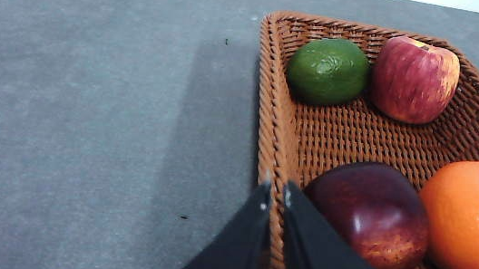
Operator: For a two-finger grasp, how wide is the green fruit?
Robot: It measures about 71 mm.
Operator: How wide is the red-yellow apple seen at (415, 74) where the fingers would close on it?
Robot: Approximately 68 mm.
Operator: Find the depth of the red-yellow apple seen at (415, 74).
Robot: It's 331 mm away.
Operator: Give me the direct distance from the green fruit seen at (328, 69) to the basket seen at (307, 139).
Robot: It comes to 61 mm.
